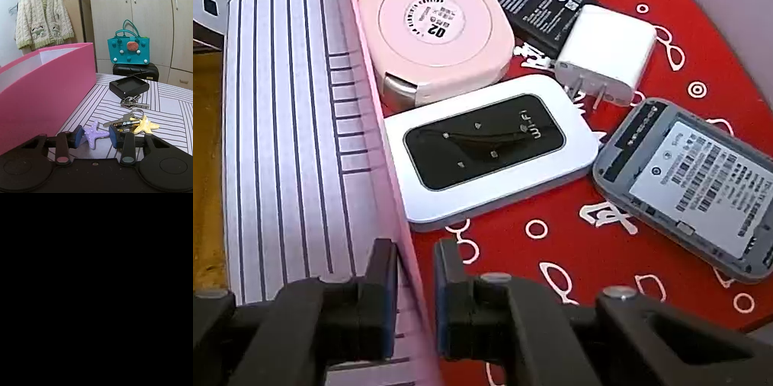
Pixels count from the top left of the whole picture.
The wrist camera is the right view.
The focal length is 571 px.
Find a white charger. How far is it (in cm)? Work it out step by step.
Location: (606, 53)
Endpoints: (566, 41), (646, 69)
Size in the image = sqrt((646 - 566)^2 + (69 - 41)^2) = 85 px
True size: about 4.3 cm
Depth = focal length * true size / size in the image = 571 * 4.3 / 85 = 28.9 cm
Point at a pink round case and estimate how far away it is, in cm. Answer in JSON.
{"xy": [434, 23], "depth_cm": 27.8}
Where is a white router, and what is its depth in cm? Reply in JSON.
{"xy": [492, 149], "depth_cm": 25.4}
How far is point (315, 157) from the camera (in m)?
0.271
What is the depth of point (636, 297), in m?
0.090
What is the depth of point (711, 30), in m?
0.290
